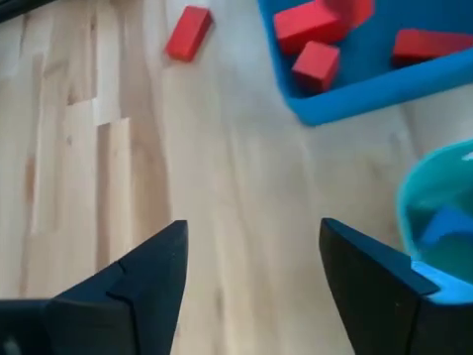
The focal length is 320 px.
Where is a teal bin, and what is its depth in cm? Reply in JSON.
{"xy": [456, 179], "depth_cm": 22.6}
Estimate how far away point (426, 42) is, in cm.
26.9
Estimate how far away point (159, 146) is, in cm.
34.0
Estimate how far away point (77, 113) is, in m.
0.388
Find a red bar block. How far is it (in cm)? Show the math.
Location: (188, 33)
Edges: (176, 26), (202, 40)
Apparent size = √((202 - 176)² + (40 - 26)²) = 30 px
Actual size ≈ 3.4 cm
Depth = focal length · actual size / apparent size = 320 · 3.4 / 30 = 36.3 cm
